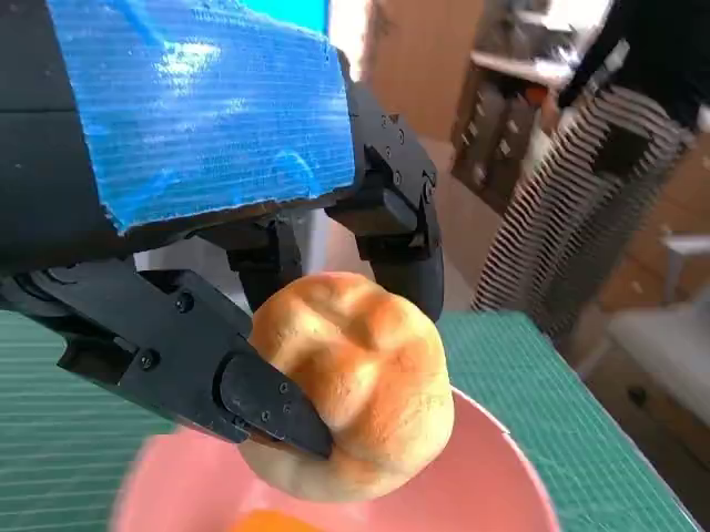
depth to the surface at (553, 18) ... 96 inches.
depth reading for the surface at (643, 292) ... 63 inches.
greater camera distance (the surface at (653, 325), the surface at (475, 408)) ... The surface at (653, 325).
the surface at (39, 442) or the surface at (493, 98) in front ... The surface at (39, 442).
the surface at (117, 459) z-depth ... 12 inches.
